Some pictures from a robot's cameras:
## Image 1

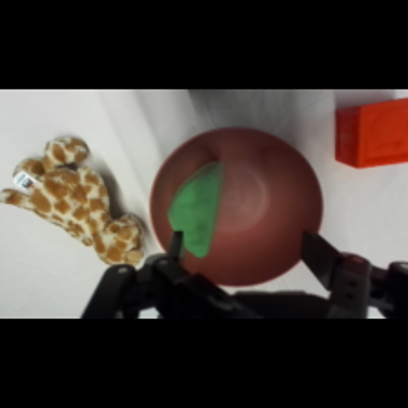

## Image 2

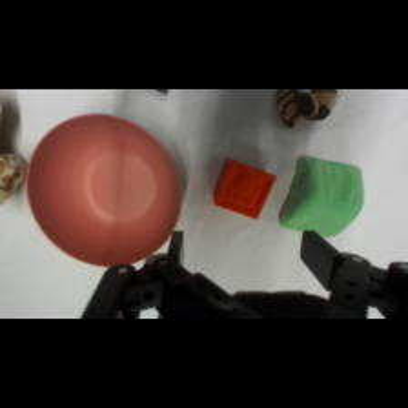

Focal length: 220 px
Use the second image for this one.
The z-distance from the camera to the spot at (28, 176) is 10 inches.
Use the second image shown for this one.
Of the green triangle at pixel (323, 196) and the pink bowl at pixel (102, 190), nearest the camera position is the green triangle.
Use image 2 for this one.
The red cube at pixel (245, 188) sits 10 inches from the camera.
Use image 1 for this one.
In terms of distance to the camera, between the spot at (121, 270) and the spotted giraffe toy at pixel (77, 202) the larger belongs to the spotted giraffe toy at pixel (77, 202).
